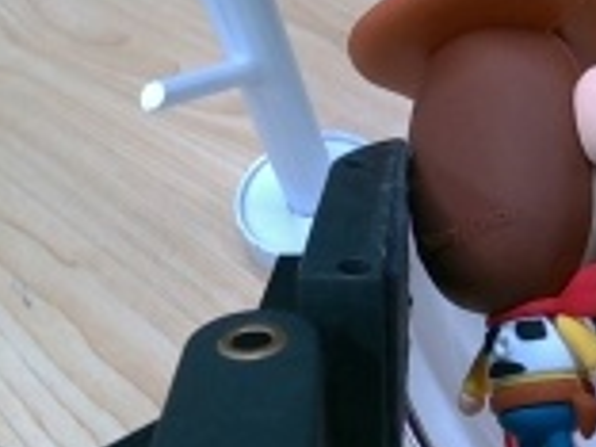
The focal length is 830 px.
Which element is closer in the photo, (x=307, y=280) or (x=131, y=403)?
(x=307, y=280)

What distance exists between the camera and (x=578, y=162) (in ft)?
0.313

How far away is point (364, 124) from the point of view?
34.2cm

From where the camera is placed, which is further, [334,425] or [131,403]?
[131,403]

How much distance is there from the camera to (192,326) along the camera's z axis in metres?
0.303

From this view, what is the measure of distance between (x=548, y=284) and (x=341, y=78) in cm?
27.7

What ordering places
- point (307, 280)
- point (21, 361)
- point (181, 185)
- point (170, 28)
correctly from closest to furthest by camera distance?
point (307, 280) → point (21, 361) → point (181, 185) → point (170, 28)

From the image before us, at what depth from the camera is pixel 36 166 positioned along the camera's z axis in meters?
0.377

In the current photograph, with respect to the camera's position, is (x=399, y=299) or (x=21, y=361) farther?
(x=21, y=361)

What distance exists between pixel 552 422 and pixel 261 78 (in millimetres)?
176

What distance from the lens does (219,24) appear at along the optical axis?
236 millimetres

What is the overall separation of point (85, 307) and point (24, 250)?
4.5cm

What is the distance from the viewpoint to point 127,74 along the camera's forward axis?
1.307ft

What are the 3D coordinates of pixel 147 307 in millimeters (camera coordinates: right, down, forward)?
(-52, 30, 314)

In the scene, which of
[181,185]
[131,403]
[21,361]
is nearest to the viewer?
[131,403]

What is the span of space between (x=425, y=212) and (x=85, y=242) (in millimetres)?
258

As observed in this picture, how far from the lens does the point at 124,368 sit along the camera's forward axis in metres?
0.301

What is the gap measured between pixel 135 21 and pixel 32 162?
9.1 centimetres

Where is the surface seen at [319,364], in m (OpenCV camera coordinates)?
(0.002, 0.012, 0.071)

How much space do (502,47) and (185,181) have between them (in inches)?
10.07

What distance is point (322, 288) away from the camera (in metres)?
0.077

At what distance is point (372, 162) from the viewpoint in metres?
0.105

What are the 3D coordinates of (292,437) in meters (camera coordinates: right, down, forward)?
(0.000, 0.016, 0.062)
